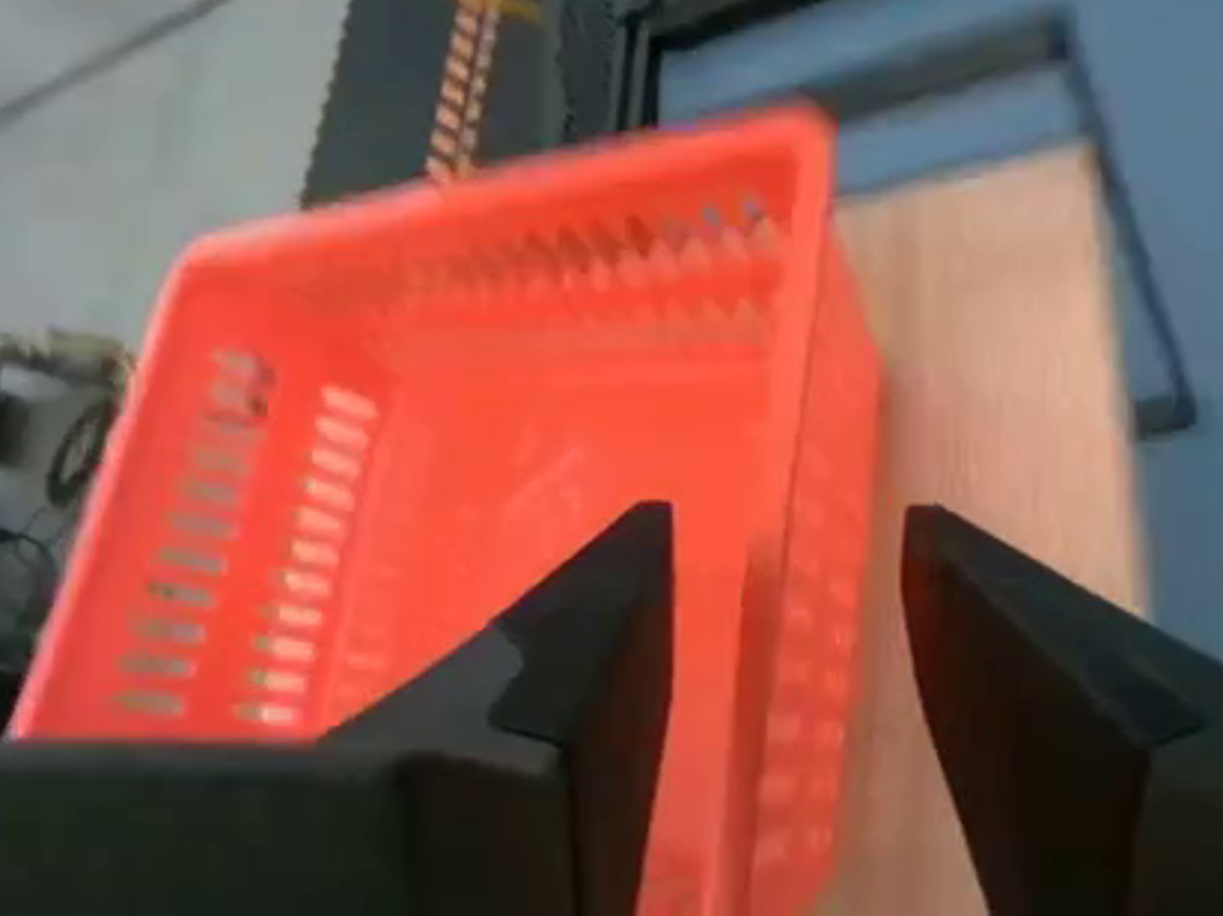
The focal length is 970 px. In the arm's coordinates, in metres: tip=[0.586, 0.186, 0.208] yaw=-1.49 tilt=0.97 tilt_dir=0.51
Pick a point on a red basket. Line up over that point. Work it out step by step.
Red basket: at (474, 361)
Going straight down, the gripper lands at: (793, 559)
Gap right in the image ≈ -0.095 m
Gap up in the image ≈ 0.074 m
Image right, in the arm's axes = (cos(yaw), sin(yaw)) = (cos(-1.49), sin(-1.49)) = (0.081, -0.997)
Image up, in the arm's axes = (-sin(yaw), cos(yaw)) = (0.997, 0.081)
Move = gap right · image right + gap up · image up = -0.095 · (0.081, -0.997) + 0.074 · (0.997, 0.081) = (0.066, 0.101) m
New position = tip + move = (0.586, 0.186) + (0.066, 0.101) = (0.652, 0.287) m
Length of the move = √(0.066² + 0.101²) = 0.121 m
Lined up to begin with (within 0.02 m)? 0.121 ≥ 0.02, so no
